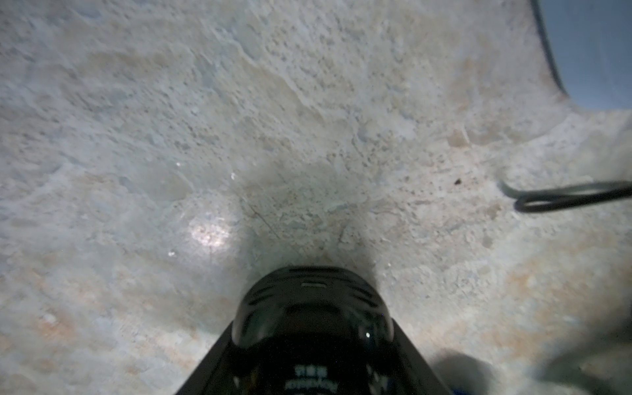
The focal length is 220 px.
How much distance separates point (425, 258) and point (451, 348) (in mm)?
52

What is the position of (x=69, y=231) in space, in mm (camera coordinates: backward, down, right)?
(-80, 10, -88)

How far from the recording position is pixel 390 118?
79 mm

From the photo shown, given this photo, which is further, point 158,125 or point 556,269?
point 556,269

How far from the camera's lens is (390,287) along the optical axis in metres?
0.098

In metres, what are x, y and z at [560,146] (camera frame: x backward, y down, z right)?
(-0.087, -0.021, 0.098)

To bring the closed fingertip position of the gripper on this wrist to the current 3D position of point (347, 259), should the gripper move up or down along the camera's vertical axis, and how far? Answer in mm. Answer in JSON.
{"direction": "up", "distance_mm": 28}

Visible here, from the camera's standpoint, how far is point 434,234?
93mm

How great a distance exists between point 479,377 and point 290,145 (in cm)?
14.9

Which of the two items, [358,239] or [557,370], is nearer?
[358,239]

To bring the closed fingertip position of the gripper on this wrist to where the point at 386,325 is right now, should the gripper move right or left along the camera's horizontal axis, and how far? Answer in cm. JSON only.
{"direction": "right", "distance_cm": 2.5}

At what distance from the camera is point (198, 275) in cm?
8.9

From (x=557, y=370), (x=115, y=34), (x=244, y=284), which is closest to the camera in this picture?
(x=115, y=34)

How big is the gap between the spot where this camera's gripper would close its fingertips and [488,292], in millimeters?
84

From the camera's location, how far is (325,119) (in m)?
0.078

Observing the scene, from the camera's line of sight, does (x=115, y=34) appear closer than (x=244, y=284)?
Yes

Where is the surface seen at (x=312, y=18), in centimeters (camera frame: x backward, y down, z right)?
(-6.9, -5.4, 0.0)

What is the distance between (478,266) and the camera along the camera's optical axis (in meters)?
0.099

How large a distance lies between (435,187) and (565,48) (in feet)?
0.180

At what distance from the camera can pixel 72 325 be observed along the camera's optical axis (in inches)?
3.53

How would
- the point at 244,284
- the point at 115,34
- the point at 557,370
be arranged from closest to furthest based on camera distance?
1. the point at 115,34
2. the point at 244,284
3. the point at 557,370

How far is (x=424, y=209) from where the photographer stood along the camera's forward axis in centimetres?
8.9

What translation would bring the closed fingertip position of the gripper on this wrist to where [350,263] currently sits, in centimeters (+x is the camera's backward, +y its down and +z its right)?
(0.2, -2.6, 1.6)

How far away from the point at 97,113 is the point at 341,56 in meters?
0.081

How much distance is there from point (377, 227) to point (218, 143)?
0.067 meters

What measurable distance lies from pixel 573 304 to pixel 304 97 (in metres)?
0.159

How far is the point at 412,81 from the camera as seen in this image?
7.6 cm
